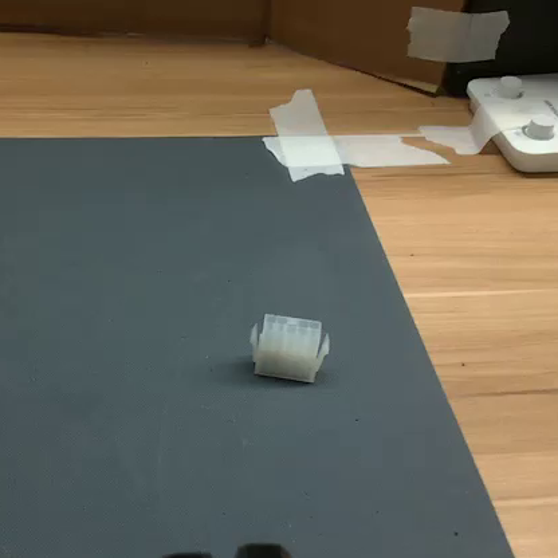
Looking at the picture, what's the actual width of the white terminal seen at (289,350) (inches)? Tell me briefly. Answer: roughly 1.2 in
